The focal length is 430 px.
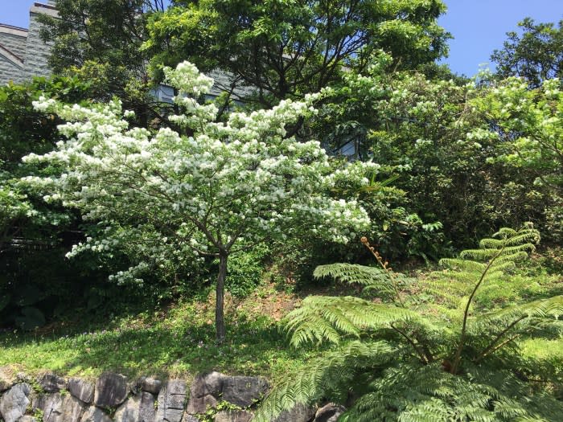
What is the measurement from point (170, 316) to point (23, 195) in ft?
9.76

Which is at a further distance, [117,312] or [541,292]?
[117,312]

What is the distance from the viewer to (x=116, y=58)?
12047 millimetres

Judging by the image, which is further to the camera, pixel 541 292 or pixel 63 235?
pixel 63 235

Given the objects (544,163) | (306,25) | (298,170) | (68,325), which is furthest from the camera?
(306,25)

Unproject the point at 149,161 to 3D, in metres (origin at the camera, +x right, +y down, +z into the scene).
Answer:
(-1.45, -0.54, 4.67)

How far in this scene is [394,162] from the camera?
27.3 feet

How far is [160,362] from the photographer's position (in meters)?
5.14

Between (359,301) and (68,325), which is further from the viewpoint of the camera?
(68,325)

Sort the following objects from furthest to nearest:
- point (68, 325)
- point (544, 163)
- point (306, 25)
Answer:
point (306, 25), point (68, 325), point (544, 163)

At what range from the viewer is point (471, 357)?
131 inches

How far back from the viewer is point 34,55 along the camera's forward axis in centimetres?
1448

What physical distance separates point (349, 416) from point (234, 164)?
2823mm

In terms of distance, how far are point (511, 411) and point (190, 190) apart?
3421mm

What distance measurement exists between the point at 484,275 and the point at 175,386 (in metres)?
3.39

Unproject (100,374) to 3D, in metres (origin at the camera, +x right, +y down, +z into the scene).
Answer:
(-2.15, 1.95, 5.07)

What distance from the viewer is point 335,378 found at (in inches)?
125

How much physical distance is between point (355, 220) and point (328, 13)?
6.47 metres

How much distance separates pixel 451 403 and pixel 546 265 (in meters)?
5.44

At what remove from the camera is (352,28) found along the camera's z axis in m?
9.45

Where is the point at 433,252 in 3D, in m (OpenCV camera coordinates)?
(2.70, 0.74, 7.55)

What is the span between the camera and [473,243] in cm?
766

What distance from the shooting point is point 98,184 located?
4906 mm
